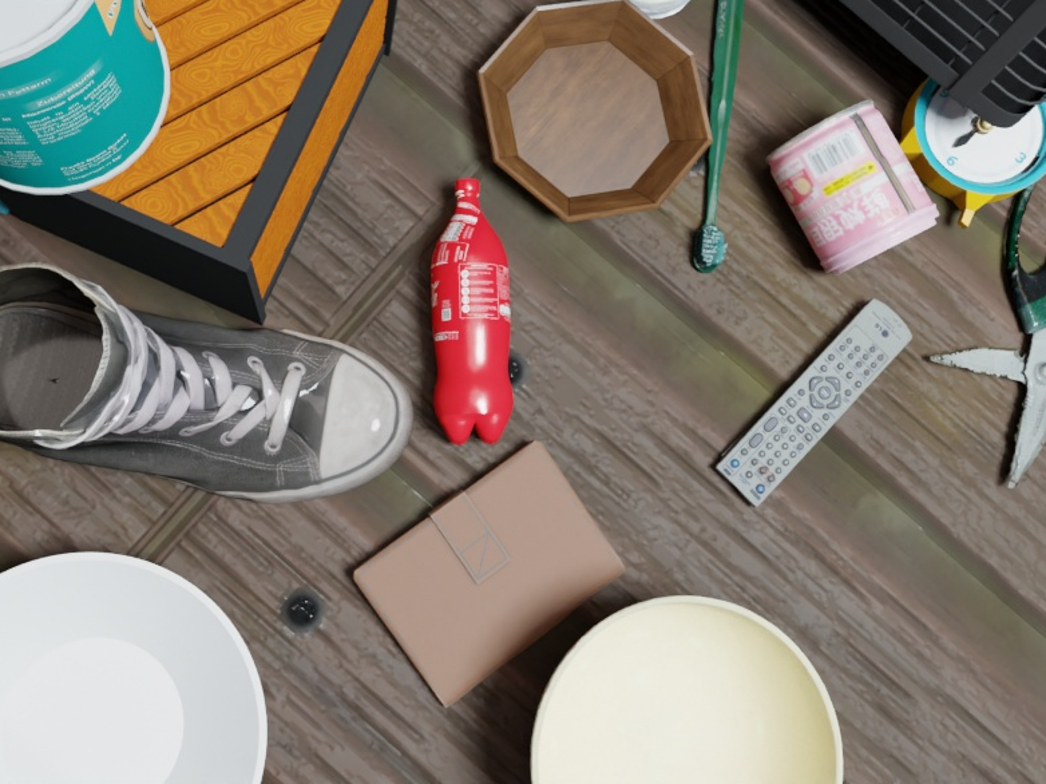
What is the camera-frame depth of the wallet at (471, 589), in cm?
64.3
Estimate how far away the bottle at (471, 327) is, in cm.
65.1
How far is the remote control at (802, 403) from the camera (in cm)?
67.9
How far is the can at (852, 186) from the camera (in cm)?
67.5
